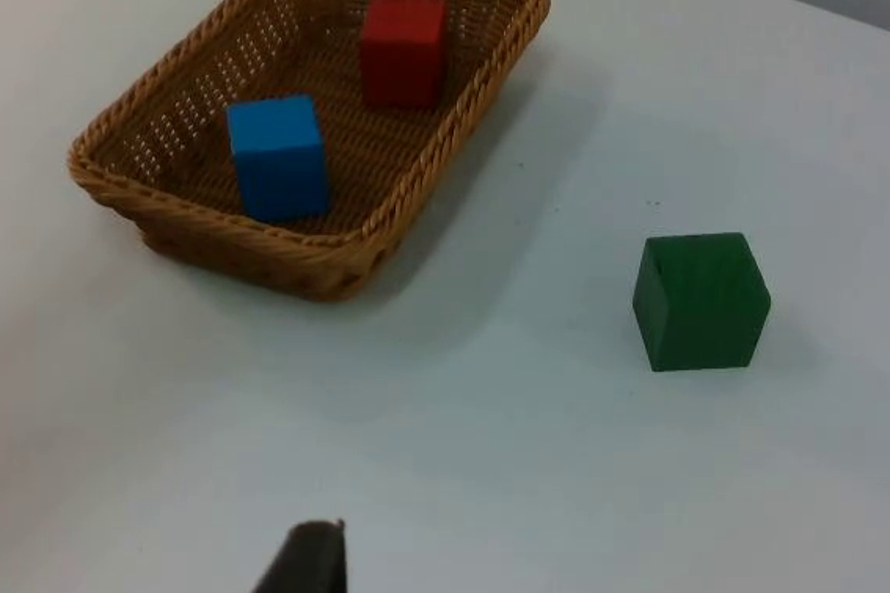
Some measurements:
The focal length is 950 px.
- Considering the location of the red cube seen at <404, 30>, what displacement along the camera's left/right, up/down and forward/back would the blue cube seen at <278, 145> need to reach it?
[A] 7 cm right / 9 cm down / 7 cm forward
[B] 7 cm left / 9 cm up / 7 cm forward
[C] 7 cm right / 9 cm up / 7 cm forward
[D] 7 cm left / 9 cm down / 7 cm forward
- [C] 7 cm right / 9 cm up / 7 cm forward
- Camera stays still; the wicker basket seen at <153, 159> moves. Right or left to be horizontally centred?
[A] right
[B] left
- [A] right
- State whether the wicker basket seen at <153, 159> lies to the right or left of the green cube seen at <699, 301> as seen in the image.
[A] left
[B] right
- [A] left
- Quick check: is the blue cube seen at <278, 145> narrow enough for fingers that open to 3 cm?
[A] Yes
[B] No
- [B] No
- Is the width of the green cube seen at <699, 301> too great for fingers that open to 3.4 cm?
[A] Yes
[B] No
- [A] Yes
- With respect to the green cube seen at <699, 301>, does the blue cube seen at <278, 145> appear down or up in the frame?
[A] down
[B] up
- [B] up
